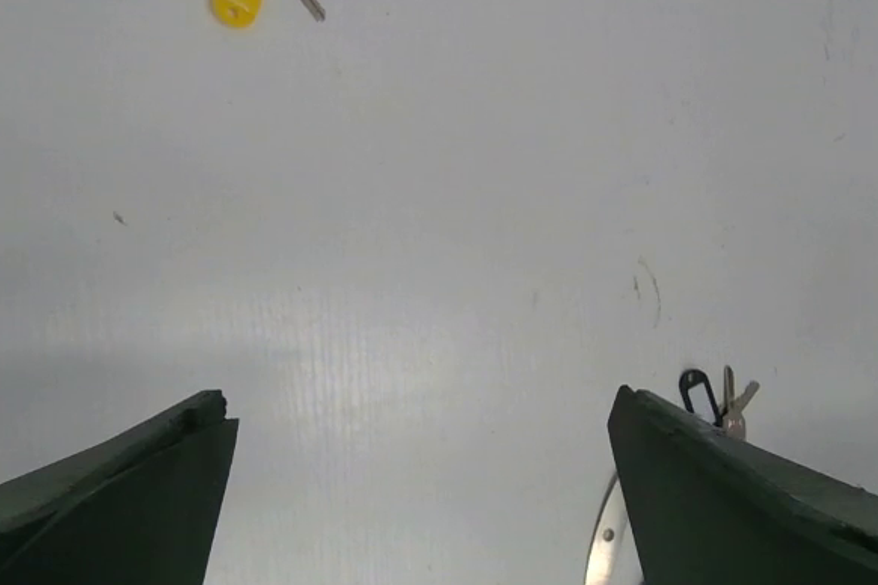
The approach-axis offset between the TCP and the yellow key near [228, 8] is 0.25 m.
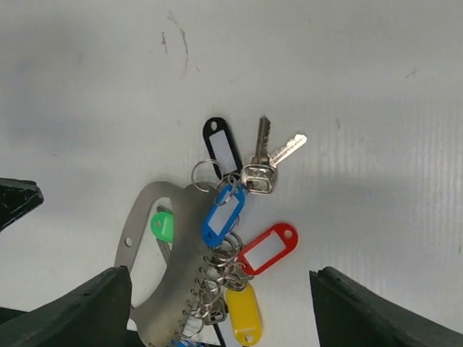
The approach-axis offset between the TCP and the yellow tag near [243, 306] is 0.06 m.
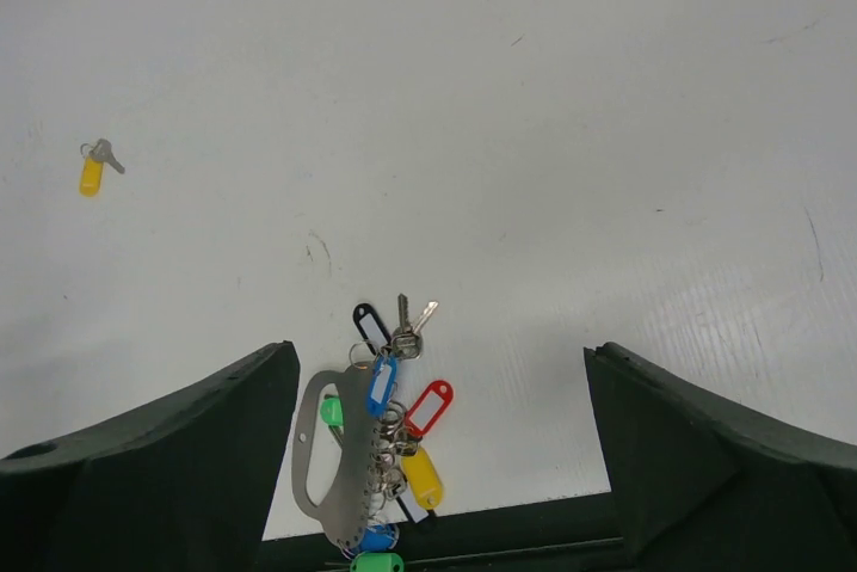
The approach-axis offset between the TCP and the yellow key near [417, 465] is 0.07 m.
